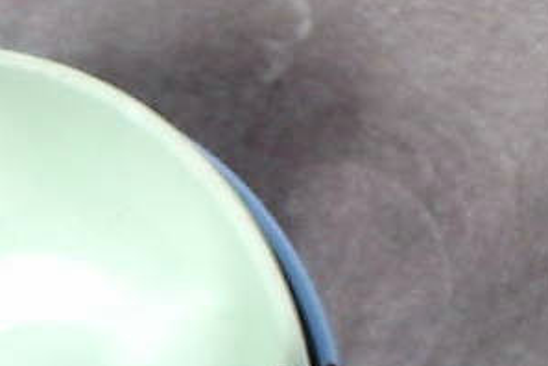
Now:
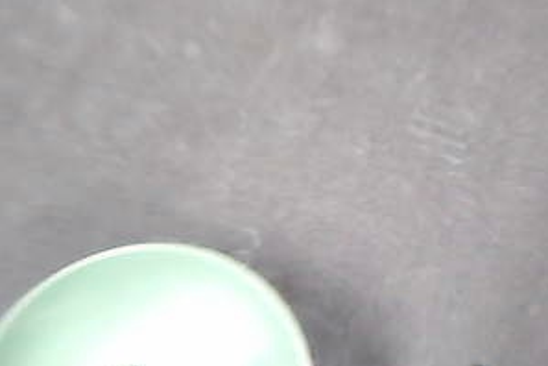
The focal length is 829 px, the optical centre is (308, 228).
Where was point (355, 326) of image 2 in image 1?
[475, 222]
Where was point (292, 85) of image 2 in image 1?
out of view
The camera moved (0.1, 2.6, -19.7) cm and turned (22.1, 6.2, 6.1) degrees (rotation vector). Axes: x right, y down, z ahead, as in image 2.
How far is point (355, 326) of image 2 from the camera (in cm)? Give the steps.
Same point in image 1: (475, 222)
Lens distortion: small
With the camera's turn undone = (475, 222) rotated by (-22.1, -6.2, -6.1) degrees = (407, 540)
Parallax in y = 540 − 326 = 214 px
Pixels from centre = 540 − 228 = 312 px
Depth = (focal length × move down − pixels from centre × move ahead) / parallax = (829 × 2.6 − 312 × (-19.7)) / 214 = (2155.4 − (-6146.4)) / 214 = 8301.8 / 214 = 38.8 cm
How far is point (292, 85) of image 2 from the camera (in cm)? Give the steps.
Same point in image 1: out of view, so can't triangulate
Estimated depth ≈ 44.7 cm
